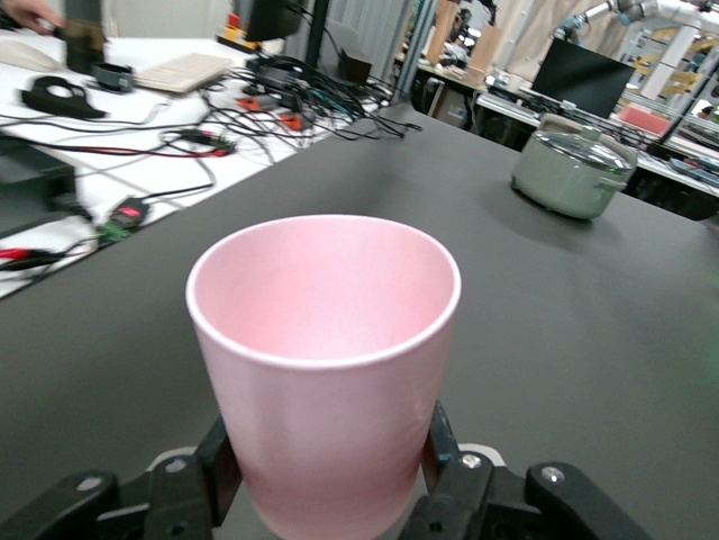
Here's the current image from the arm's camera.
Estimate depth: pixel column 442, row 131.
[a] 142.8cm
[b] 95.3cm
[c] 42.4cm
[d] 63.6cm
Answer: [a]
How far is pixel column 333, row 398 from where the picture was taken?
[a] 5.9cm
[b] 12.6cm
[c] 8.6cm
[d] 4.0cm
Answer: [c]
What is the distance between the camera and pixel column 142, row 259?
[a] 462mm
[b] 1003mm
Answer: [a]
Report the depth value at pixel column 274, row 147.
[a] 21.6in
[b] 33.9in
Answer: [b]
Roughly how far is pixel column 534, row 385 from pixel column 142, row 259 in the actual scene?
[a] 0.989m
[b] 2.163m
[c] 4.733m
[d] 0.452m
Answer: [d]
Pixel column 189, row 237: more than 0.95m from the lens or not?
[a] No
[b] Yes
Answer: [a]
